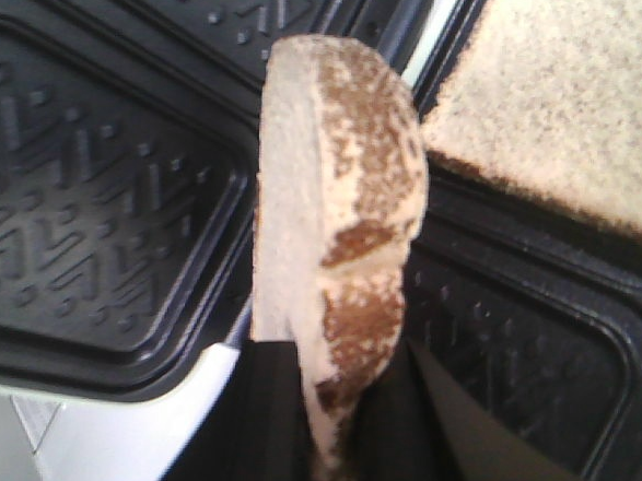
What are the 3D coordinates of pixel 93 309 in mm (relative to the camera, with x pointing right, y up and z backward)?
(-86, -26, -206)

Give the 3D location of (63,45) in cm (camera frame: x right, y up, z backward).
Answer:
(-8.4, 6.4, -17.7)

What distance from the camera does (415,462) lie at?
0.09 m

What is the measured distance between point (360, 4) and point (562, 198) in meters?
0.12

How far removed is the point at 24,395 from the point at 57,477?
0.912 ft

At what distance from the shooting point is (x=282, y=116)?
12.1cm

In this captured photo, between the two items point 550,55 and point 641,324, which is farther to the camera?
point 550,55

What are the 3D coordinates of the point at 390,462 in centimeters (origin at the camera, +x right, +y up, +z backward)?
(1.1, -3.5, -8.6)

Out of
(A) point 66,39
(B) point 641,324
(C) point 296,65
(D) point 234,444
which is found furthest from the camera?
(A) point 66,39

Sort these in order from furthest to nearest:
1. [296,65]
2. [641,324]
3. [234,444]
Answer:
[641,324] → [296,65] → [234,444]

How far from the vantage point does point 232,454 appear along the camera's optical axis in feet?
0.27

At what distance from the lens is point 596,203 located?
16.4cm

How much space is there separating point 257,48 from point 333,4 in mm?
39

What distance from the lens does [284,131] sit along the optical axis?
0.388 feet

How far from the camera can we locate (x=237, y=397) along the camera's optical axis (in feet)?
0.32

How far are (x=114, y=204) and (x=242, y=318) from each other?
7.7 cm

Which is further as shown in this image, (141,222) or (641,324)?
(141,222)

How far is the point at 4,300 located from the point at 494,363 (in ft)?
0.55

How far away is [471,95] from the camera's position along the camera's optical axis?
0.667 ft

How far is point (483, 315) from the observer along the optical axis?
0.19 m

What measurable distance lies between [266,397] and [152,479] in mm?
309

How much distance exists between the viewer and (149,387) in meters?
0.23

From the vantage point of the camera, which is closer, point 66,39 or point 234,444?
point 234,444
